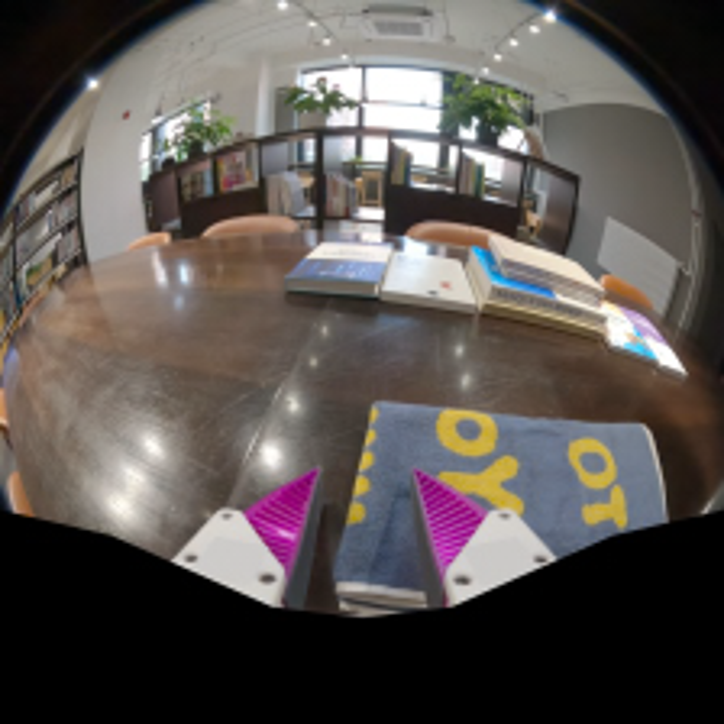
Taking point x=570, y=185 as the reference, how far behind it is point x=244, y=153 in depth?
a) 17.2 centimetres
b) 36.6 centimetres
b
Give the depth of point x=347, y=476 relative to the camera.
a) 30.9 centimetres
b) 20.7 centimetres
b
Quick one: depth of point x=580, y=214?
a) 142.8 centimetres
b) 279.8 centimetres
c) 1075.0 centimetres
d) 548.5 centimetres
b
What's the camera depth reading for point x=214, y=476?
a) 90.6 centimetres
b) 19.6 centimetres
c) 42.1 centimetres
b
